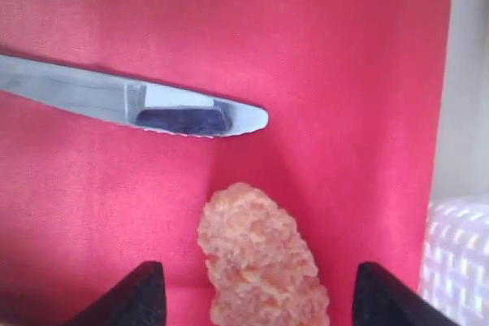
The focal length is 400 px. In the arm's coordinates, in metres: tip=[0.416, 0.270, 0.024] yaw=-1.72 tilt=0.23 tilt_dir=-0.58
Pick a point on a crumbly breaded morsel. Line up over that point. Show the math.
Crumbly breaded morsel: pixel (261, 271)
Spot straight below the gripper: (257, 273)
Error right in the picture ≈ 0.001 m
Error up in the picture ≈ 0.000 m
Picture right, in the arm's axes = (cos(yaw), sin(yaw)) = (cos(-1.72), sin(-1.72)) = (-0.149, -0.989)
Picture up, in the arm's axes = (-sin(yaw), cos(yaw)) = (0.989, -0.149)
Move = error right × picture right + error up × picture up = 0.001 × (-0.149, -0.989) + 0.000 × (0.989, -0.149) = (0.000, -0.001) m
New position = tip + move = (0.416, 0.270) + (0.000, -0.001) = (0.416, 0.269) m
Distance to move = √(0.000² + (-0.001)²) = 0.001 m
Lined up before the move (within 0.02 m)? 0.001 < 0.02, so yes
